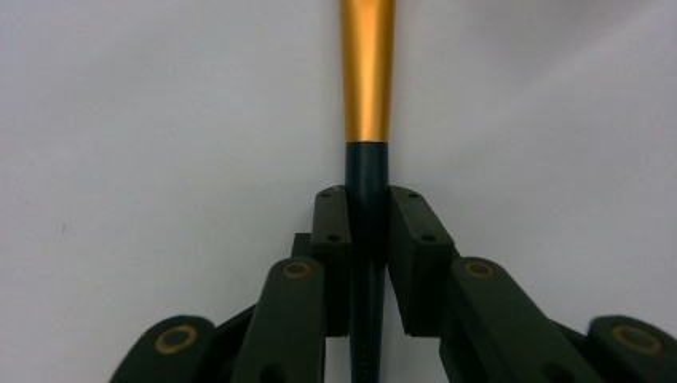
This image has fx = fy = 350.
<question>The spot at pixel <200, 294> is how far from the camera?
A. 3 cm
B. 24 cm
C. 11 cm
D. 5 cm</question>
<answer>C.</answer>
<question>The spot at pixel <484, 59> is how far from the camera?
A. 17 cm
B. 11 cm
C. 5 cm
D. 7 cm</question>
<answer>B.</answer>
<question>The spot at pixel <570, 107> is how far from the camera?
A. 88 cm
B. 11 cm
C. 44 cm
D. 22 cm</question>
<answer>B.</answer>
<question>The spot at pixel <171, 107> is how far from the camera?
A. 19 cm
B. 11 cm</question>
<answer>B.</answer>
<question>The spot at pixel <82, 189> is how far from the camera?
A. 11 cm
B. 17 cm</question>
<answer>A.</answer>
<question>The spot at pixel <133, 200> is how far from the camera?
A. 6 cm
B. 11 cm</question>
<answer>B.</answer>
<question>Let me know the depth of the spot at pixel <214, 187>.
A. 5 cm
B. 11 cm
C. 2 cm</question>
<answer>B.</answer>
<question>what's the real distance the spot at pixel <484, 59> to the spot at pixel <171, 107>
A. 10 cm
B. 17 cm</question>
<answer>A.</answer>
